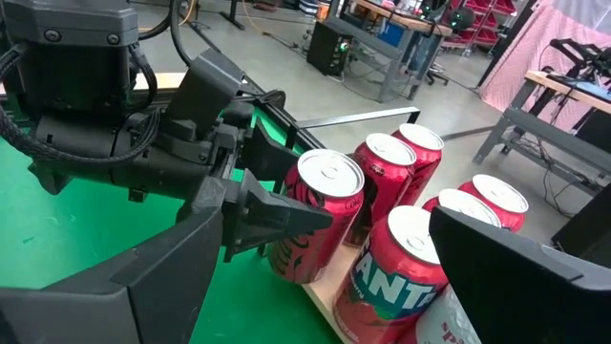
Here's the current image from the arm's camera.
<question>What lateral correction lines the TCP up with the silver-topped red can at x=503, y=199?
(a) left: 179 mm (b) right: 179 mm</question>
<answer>(b)</answer>
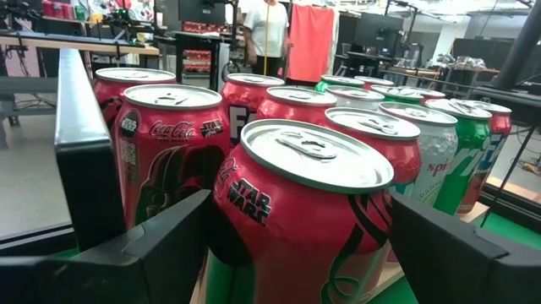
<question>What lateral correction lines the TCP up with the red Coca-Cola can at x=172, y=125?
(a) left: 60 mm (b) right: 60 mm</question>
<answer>(a)</answer>
